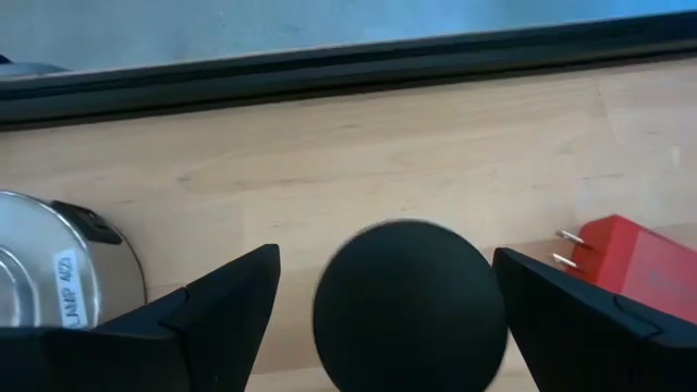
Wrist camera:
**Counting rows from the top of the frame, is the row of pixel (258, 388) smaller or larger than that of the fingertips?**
larger

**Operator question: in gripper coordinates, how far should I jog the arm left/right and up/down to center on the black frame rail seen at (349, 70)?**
1.2 cm left, then 5.6 cm up

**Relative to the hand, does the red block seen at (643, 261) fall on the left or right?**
right

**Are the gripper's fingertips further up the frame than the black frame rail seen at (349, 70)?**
no

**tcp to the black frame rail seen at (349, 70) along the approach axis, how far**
~11.1 cm

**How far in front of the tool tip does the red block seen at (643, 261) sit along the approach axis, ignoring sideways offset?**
~3.8 cm

